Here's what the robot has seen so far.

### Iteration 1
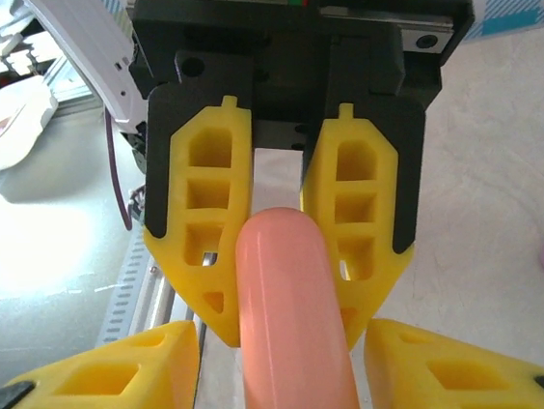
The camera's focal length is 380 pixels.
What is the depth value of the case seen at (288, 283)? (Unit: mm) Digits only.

79

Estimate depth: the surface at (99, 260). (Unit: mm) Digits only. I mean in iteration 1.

524

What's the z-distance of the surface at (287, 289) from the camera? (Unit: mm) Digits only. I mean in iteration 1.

78


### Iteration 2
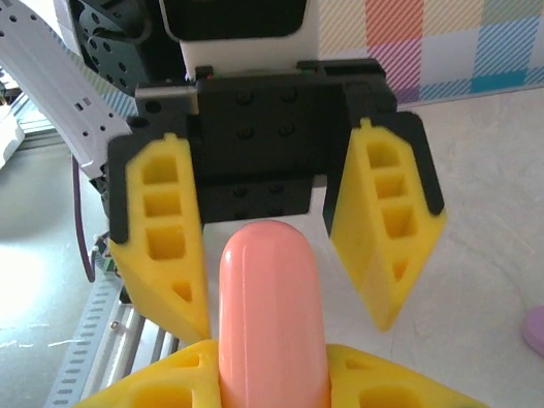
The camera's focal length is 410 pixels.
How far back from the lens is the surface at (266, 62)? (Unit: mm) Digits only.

154

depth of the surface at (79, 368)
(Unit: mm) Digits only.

437

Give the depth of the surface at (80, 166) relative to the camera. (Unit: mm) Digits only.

417

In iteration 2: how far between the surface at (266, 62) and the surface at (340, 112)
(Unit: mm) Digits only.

34

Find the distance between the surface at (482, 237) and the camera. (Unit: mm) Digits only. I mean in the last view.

451

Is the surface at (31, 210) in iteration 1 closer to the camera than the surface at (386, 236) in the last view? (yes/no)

No.

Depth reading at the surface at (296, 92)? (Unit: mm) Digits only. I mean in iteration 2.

145

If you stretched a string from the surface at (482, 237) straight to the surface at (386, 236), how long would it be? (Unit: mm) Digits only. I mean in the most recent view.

386

